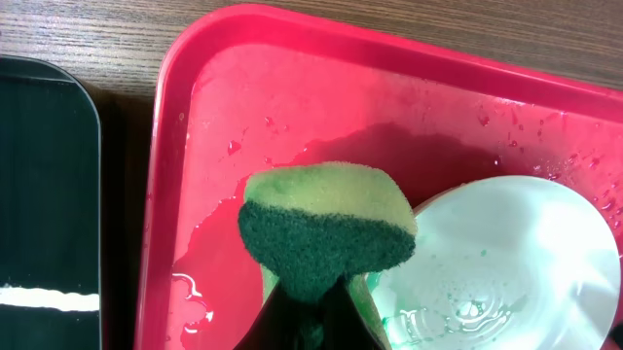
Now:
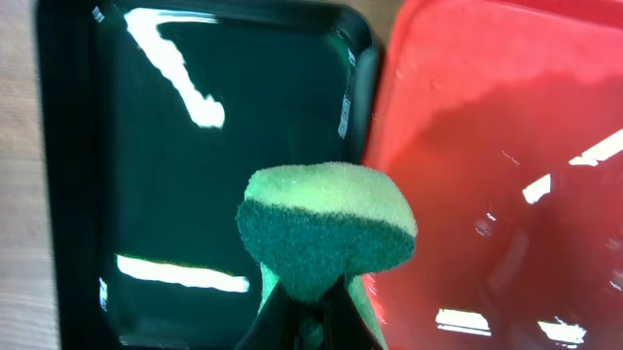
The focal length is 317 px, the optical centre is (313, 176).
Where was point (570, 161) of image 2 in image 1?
hidden
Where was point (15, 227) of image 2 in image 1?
out of view
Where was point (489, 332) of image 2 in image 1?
out of view
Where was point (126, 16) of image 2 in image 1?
out of view
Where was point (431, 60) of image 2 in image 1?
[227, 119]
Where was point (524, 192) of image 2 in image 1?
hidden
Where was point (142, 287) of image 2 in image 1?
out of view
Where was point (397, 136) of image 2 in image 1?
[195, 211]
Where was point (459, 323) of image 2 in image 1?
out of view
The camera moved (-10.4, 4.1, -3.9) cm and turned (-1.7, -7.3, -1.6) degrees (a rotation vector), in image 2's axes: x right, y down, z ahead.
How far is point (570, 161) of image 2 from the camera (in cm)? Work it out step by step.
Same point in image 1: hidden, so can't triangulate
Depth ≈ 23.2 cm
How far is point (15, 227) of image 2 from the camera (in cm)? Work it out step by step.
Same point in image 1: out of view, so can't triangulate
Depth ≈ 23.5 cm
